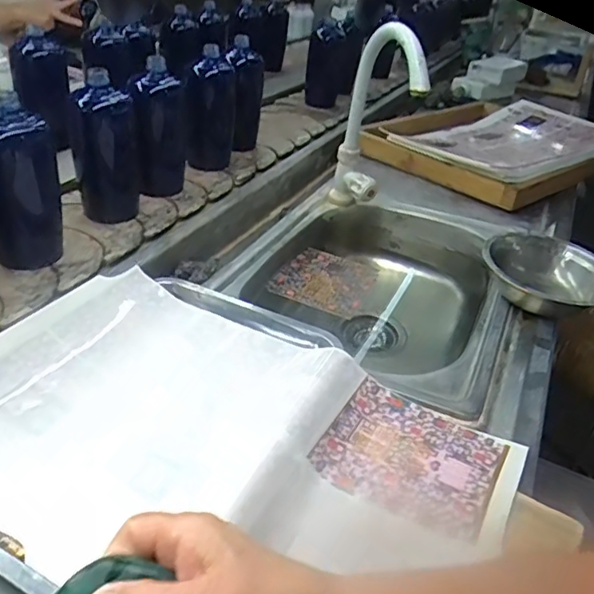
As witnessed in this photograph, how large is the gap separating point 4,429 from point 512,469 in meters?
0.432

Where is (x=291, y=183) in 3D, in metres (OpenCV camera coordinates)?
(-0.009, -0.199, 0.989)

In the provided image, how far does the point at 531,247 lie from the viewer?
761mm

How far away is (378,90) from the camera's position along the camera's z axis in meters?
1.553

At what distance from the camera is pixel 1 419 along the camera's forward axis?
1.585ft

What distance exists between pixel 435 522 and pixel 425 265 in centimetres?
60.3

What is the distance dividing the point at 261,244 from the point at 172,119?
10.28 inches

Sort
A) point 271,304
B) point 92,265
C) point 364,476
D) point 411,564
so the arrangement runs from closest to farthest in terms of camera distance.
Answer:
point 411,564 → point 364,476 → point 92,265 → point 271,304

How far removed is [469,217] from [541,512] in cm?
58.1

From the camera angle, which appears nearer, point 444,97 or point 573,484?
point 573,484

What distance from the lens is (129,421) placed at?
497 mm

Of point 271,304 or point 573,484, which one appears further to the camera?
point 573,484

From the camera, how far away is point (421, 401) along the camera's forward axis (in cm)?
55.4

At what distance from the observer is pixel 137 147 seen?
801 mm

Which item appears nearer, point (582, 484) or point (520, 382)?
point (520, 382)

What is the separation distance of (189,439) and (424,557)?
0.208 metres

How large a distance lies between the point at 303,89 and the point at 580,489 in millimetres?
1114

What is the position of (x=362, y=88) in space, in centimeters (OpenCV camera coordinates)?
(9.5, -30.3, 82.1)

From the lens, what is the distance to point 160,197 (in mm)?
853

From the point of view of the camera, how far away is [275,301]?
30.52 inches

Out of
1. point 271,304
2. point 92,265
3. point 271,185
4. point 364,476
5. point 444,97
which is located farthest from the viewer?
point 444,97

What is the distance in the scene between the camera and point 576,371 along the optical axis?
1067mm

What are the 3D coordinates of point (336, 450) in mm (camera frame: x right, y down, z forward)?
(34, 132, 486)
